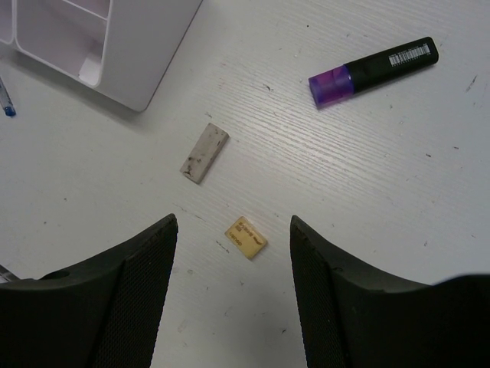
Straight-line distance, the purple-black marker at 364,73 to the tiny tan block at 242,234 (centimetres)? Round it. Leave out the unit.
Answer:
17
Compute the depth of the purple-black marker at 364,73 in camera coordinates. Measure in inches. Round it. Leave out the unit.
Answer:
10
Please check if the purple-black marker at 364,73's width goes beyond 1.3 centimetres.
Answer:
yep
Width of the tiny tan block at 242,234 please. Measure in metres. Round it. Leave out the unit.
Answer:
0.02
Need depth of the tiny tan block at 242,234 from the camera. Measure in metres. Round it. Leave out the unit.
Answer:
0.27
